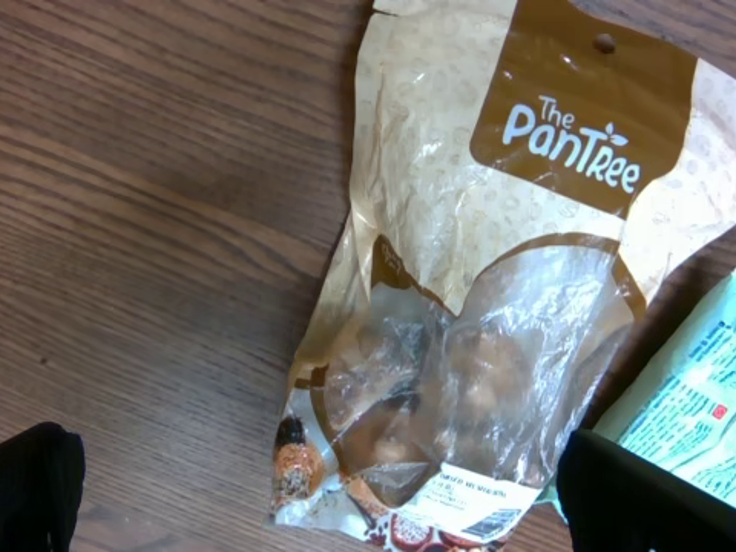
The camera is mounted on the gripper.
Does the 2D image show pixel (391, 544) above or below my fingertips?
In the 2D image, pixel (391, 544) is below the fingertips.
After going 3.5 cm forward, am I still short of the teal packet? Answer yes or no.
Yes.
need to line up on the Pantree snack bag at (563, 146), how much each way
8.1 cm to the right and 4.0 cm up should do it.
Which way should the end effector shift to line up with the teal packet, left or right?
The teal packet? right.
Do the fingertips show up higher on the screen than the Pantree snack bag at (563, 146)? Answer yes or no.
No.
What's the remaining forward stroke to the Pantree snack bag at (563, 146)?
8.9 cm along the approach axis.
